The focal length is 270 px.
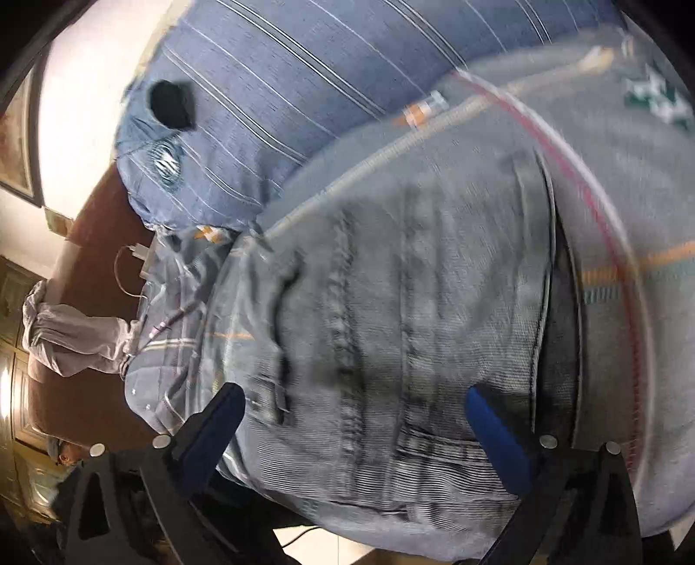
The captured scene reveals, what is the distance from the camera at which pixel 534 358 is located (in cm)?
9.1

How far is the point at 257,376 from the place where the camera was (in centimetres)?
18.9

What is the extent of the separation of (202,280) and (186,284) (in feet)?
0.148

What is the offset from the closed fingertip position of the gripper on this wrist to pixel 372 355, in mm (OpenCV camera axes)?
(9, -11, 3)

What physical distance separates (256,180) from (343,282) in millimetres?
430

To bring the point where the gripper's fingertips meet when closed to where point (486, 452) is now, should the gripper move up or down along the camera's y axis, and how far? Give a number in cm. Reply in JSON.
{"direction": "down", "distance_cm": 1.9}

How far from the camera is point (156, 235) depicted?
63.7cm

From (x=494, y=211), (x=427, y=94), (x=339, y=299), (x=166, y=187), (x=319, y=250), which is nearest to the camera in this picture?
(x=494, y=211)

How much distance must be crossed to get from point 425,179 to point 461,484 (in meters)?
0.213

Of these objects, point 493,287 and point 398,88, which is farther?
point 398,88

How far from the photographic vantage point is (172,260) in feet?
1.772

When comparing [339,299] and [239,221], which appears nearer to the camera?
[339,299]

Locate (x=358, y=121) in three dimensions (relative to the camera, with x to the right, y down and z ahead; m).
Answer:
(0.010, -0.290, 0.351)

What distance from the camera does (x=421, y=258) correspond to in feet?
0.421

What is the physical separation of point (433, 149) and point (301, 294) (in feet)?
0.571

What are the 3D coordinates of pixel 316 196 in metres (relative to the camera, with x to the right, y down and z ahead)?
(-0.048, -0.145, 0.334)

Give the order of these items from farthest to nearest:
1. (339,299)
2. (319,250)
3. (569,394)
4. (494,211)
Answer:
(319,250), (339,299), (494,211), (569,394)

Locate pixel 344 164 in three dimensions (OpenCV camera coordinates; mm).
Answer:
(-10, -186, 319)

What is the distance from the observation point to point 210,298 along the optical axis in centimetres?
50.3

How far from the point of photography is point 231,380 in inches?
13.50

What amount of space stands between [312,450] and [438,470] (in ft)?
0.265

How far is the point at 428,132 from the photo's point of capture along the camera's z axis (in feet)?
0.721

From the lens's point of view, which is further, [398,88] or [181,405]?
[181,405]

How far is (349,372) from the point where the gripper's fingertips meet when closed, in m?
0.009

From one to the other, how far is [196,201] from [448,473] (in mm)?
671

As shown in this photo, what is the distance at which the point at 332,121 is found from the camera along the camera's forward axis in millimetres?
352

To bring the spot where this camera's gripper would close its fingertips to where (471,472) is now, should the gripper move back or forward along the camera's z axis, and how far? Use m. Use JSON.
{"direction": "back", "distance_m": 0.037}
